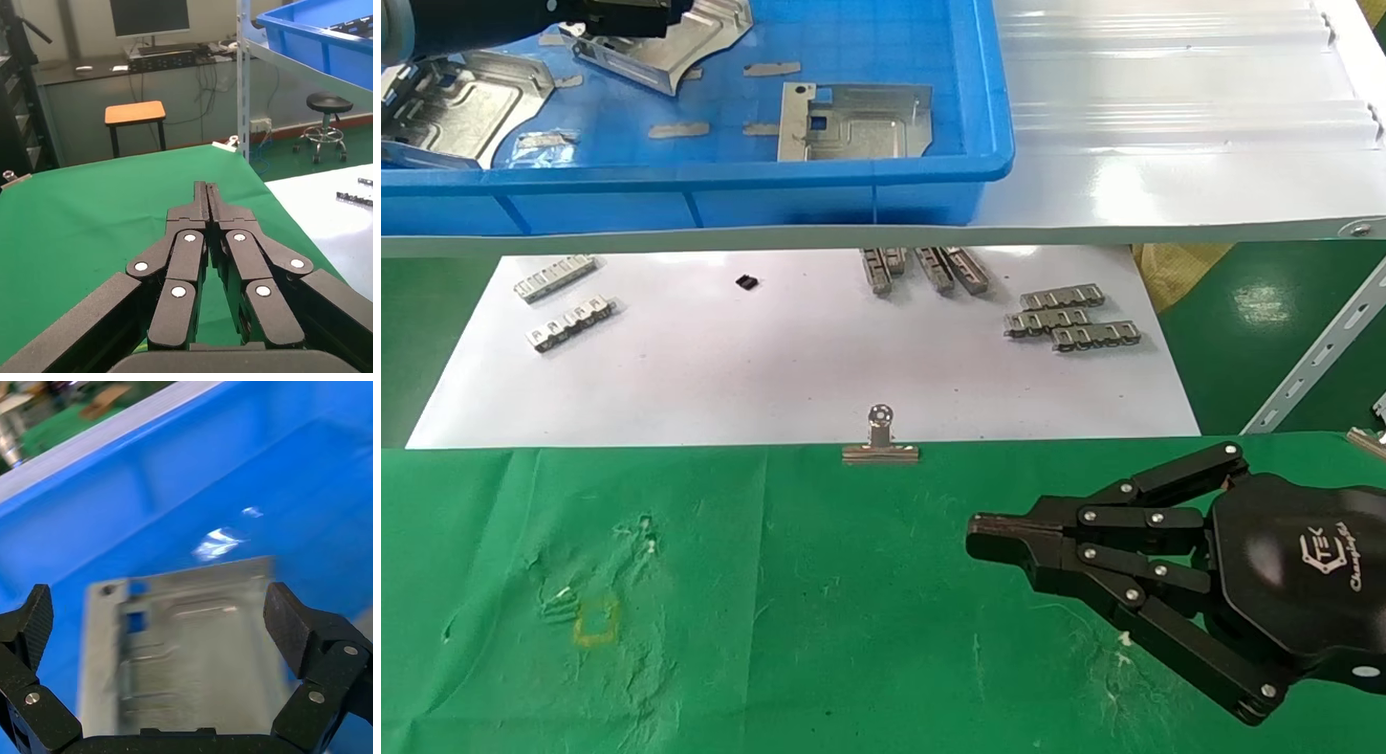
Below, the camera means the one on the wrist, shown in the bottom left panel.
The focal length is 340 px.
Now determine: point (325, 640) or point (161, 645), which is farther from the camera?
Answer:
point (161, 645)
What's the range from the camera to point (23, 634), in m?
Answer:
around 0.112 m
How far away does point (125, 579) sit from the point where this was shot, in m?
Answer:
around 0.247 m
For the log: distance between point (161, 645) and point (23, 634), in m?
Answer:
around 0.111 m
I want to know how far point (243, 508) is from the camera. Answer in m.
Answer:
around 0.275 m
Depth check: is point (156, 658) in front of point (355, 651) from the camera's point of view? Reply YES or NO.
Answer:
NO
